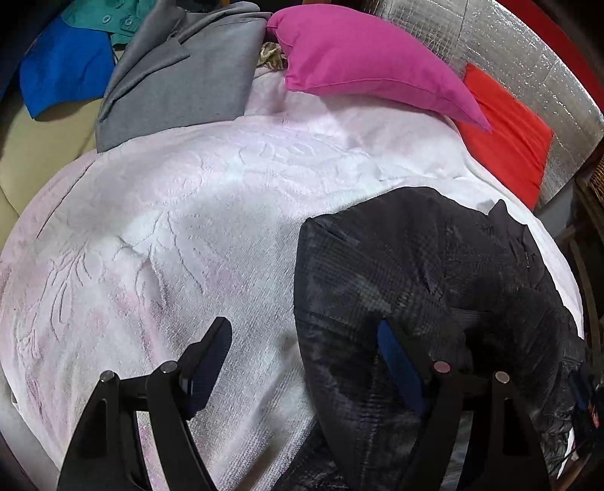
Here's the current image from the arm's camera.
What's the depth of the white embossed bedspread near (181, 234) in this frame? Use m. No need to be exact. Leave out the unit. 0.18
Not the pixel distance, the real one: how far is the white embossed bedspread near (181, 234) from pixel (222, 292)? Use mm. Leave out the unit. 68
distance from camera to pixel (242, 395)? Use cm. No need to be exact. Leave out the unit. 12
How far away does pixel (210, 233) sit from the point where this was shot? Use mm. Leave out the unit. 188
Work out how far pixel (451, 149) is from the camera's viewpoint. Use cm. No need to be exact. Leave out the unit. 33
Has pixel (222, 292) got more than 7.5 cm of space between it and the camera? yes
